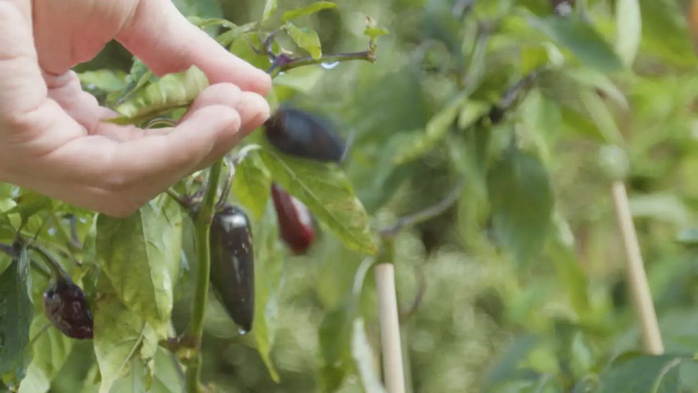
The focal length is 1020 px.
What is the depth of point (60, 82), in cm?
32.6
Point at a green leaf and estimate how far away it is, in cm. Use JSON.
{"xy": [267, 285], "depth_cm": 43.1}
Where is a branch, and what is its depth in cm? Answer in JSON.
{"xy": [301, 61], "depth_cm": 36.0}
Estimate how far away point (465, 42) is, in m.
0.600
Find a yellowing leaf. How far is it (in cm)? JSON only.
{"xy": [142, 259], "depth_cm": 33.6}
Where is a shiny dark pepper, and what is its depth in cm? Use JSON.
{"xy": [234, 264], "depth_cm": 37.7}
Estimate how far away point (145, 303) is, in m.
0.336
